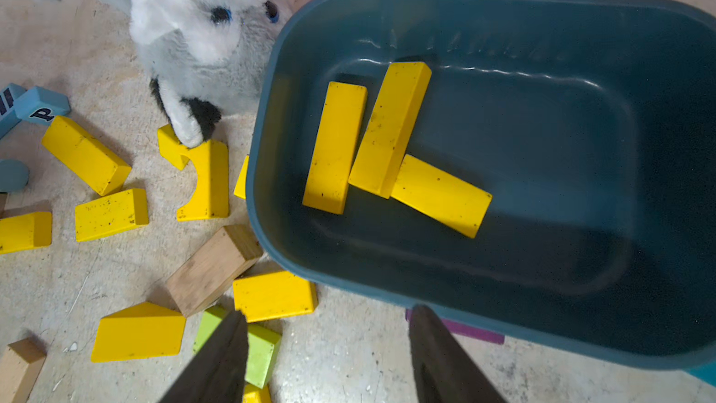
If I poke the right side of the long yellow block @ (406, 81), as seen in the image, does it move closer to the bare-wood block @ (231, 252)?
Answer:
yes
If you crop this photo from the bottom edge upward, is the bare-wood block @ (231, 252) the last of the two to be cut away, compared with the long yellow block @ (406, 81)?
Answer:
no
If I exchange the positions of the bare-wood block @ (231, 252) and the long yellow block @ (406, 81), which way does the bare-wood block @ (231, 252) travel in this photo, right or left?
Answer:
right
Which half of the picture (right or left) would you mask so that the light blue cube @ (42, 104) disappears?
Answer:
left
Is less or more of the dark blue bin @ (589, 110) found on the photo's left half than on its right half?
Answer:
less
